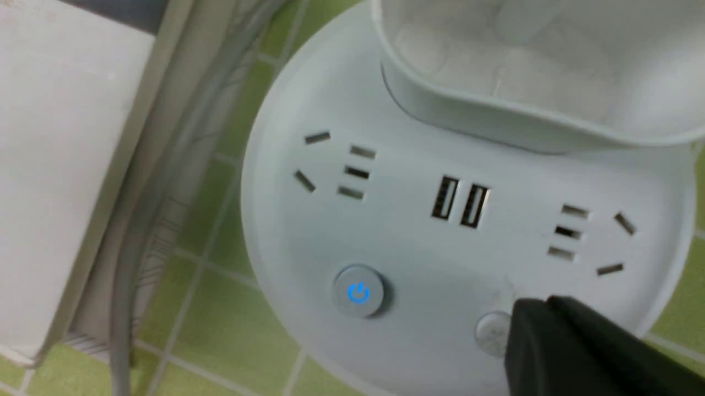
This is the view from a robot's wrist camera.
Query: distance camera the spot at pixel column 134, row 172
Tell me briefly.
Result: The camera sees the spot at pixel column 134, row 172 at a depth of 17cm.
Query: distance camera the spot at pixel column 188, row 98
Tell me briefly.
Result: The camera sees the spot at pixel column 188, row 98 at a depth of 18cm.
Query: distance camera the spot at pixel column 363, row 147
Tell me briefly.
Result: The camera sees the spot at pixel column 363, row 147 at a depth of 15cm.
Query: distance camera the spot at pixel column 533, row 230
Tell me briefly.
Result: The camera sees the spot at pixel column 533, row 230 at a depth of 14cm.
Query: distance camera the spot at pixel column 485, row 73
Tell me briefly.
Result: The camera sees the spot at pixel column 485, row 73 at a depth of 15cm.
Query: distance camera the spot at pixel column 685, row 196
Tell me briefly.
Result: The camera sees the spot at pixel column 685, row 196 at a depth of 14cm.
